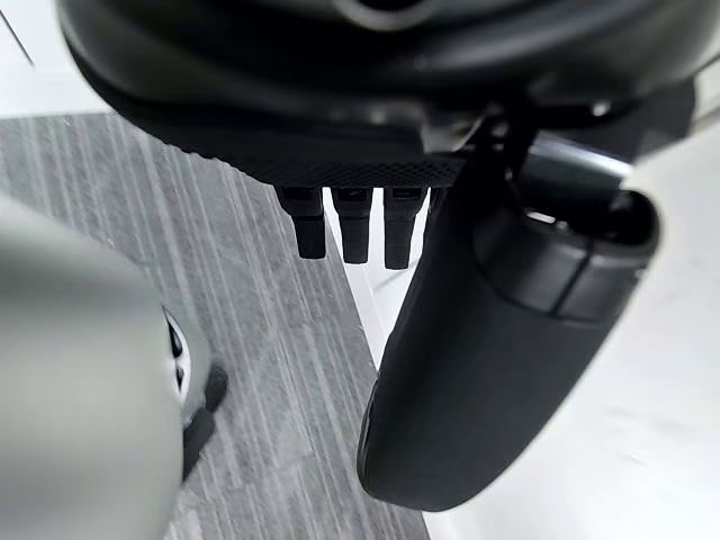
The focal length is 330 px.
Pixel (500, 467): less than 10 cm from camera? Yes
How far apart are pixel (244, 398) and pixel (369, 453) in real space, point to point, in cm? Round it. 53 cm
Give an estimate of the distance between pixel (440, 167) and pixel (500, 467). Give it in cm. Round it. 6 cm
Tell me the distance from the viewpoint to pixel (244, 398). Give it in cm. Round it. 54 cm
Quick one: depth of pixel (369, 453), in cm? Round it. 7 cm
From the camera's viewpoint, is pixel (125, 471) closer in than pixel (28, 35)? Yes
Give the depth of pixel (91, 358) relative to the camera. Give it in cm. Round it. 12 cm
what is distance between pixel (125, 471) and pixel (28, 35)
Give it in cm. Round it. 57 cm
